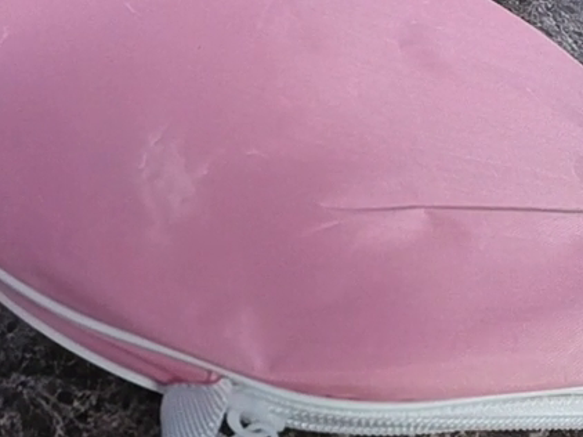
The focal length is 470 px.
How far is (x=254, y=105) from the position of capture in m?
0.15

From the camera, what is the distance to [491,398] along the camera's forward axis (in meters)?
0.12

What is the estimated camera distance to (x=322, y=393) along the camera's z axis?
0.11 metres

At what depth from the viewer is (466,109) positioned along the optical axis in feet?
0.57

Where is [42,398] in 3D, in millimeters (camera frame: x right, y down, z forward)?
(-57, 41, 92)

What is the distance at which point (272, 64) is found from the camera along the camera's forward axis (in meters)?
0.16

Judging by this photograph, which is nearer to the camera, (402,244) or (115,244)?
(115,244)

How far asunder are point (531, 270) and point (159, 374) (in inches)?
4.72

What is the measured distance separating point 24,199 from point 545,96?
0.709ft

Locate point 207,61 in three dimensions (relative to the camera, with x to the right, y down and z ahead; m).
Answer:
(-0.027, -0.053, 0.152)

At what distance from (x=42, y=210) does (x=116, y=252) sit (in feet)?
0.08

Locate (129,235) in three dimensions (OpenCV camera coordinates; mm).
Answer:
(-42, 4, 117)

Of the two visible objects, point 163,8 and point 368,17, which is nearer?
point 163,8

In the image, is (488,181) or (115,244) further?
(488,181)

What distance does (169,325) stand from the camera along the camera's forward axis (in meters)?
0.11

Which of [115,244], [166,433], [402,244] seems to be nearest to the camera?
[166,433]

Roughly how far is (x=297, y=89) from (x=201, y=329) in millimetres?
87

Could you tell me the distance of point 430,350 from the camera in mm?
122

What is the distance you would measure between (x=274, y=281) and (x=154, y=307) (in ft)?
0.10

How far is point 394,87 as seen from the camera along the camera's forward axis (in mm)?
169

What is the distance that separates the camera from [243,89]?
0.15 m

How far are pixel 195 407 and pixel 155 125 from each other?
82 mm

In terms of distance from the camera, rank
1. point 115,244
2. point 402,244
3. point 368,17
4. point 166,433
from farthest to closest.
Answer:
point 368,17, point 402,244, point 115,244, point 166,433
